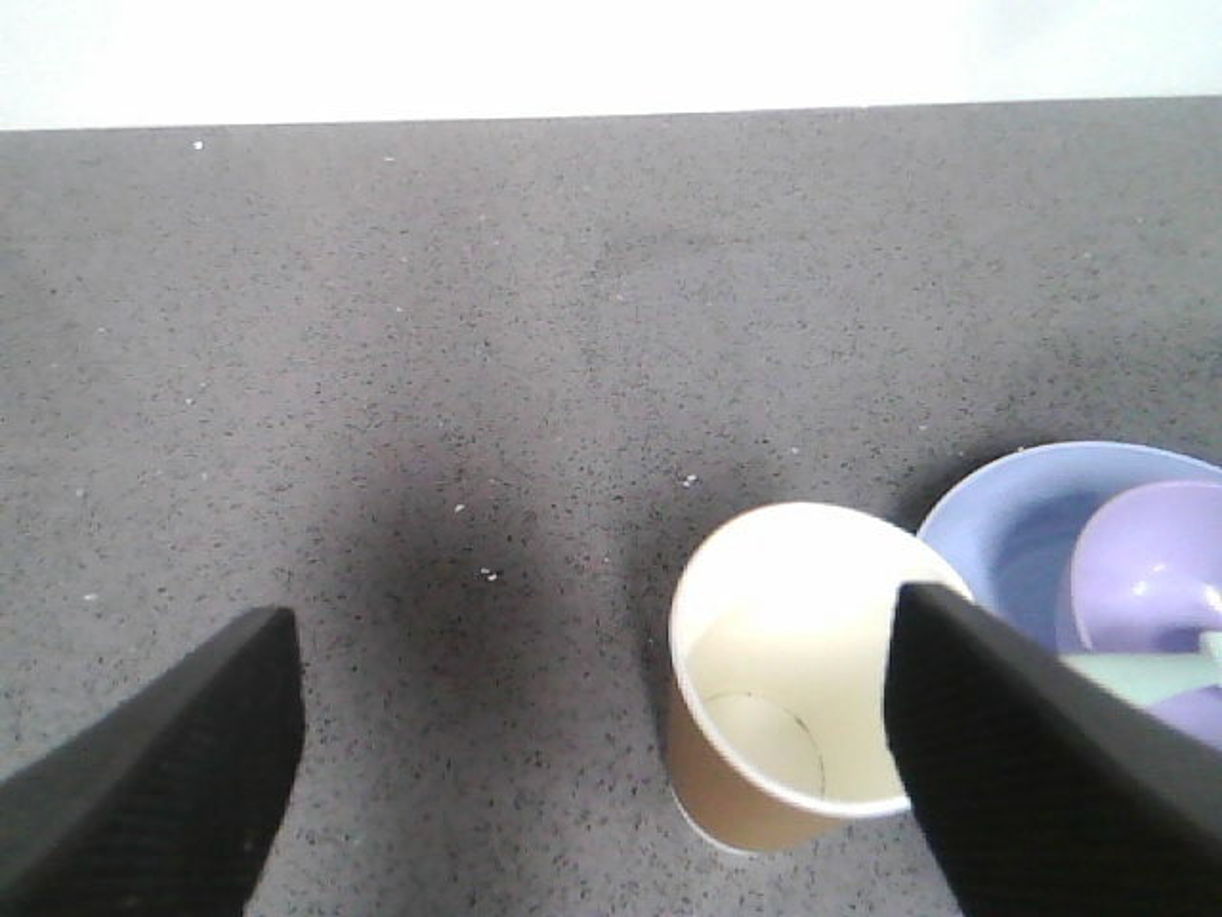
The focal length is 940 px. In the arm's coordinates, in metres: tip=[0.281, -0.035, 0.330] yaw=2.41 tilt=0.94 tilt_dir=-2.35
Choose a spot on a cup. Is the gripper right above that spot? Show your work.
Cup: pixel (791, 675)
Where the gripper would land: (528, 890)
Offset right in the image ≈ 0.091 m
Offset up in the image ≈ 0.066 m
Image right, in the arm's axes = (cos(yaw), sin(yaw)) = (cos(2.41), sin(2.41)) = (-0.744, 0.668)
Image up, in the arm's axes = (-sin(yaw), cos(yaw)) = (-0.668, -0.744)
Move = offset right × image right + offset up × image up = 0.091 × (-0.744, 0.668) + 0.066 × (-0.668, -0.744) = (-0.112, 0.012) m
Target = tip + move = (0.281, -0.035) + (-0.112, 0.012) = (0.169, -0.023) m
Length of the move = √((-0.112)² + 0.012²) = 0.113 m
Lined up (within 0.02 m)? 0.113 ≥ 0.02, so no
